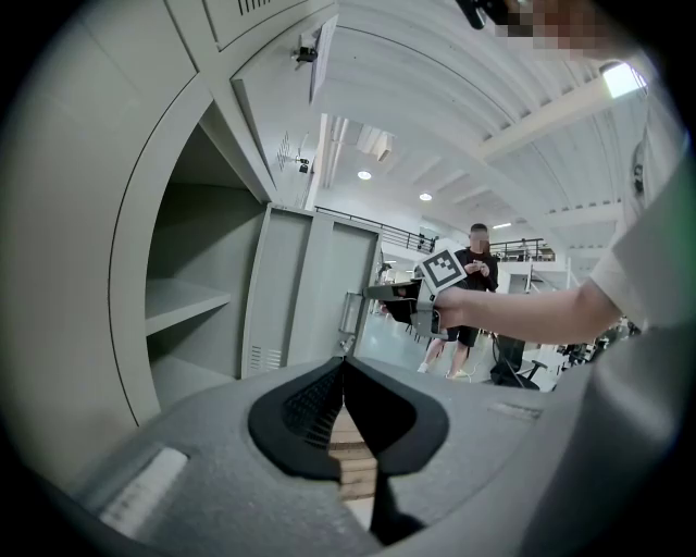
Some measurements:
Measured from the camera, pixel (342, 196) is 240.3 inches away.
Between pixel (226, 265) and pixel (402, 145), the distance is 203.2 inches.
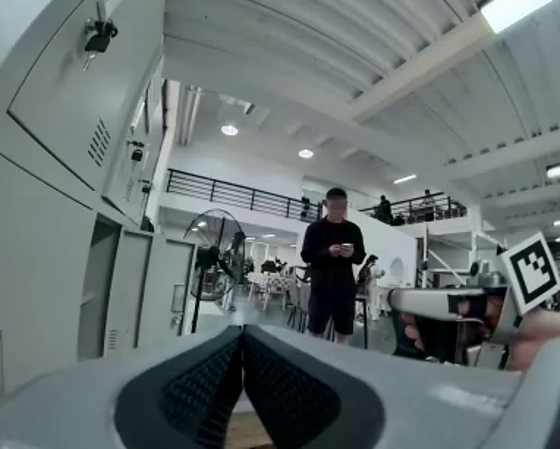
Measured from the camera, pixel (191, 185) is 245.6 inches away.
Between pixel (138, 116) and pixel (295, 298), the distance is 137.9 inches.
